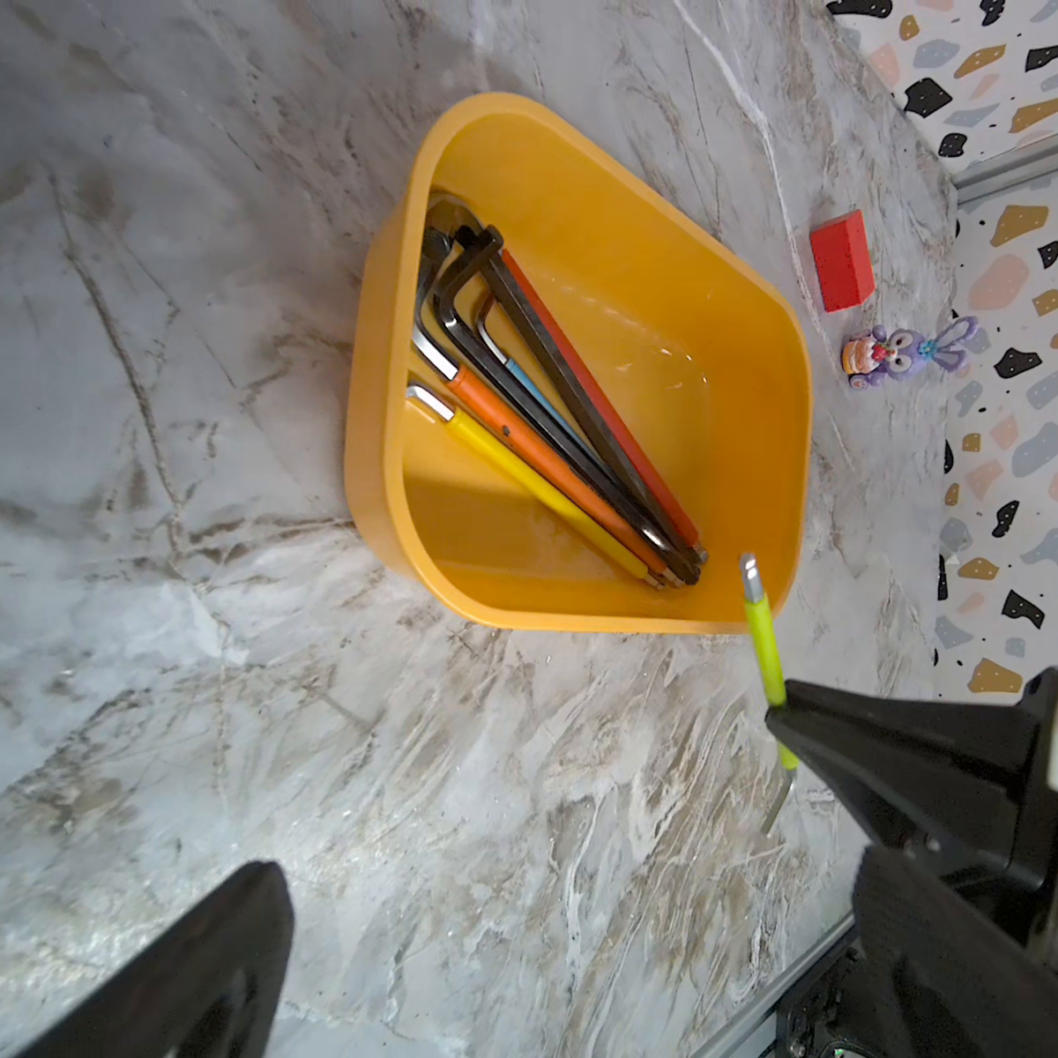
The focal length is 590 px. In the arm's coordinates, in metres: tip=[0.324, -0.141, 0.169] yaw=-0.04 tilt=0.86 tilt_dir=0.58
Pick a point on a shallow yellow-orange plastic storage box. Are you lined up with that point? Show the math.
Shallow yellow-orange plastic storage box: at (681, 328)
Going straight down, the gripper lands at: (272, 702)
Gap right in the image: about 0.203 m
Gap up in the image: about 0.162 m
Image right, in the arm's axes = (cos(yaw), sin(yaw)) = (cos(-0.04), sin(-0.04)) = (0.999, -0.040)
Image up, in the arm's axes = (-sin(yaw), cos(yaw)) = (0.040, 0.999)
Move = gap right * image right + gap up * image up = 0.203 * (0.999, -0.040) + 0.162 * (0.040, 0.999) = (0.209, 0.154) m
Target = tip + move = (0.324, -0.141) + (0.209, 0.154) = (0.533, 0.013) m
Length of the move = sqrt(0.209^2 + 0.154^2) = 0.260 m
Lined up (within 0.02 m)? 0.260 >= 0.02, so no
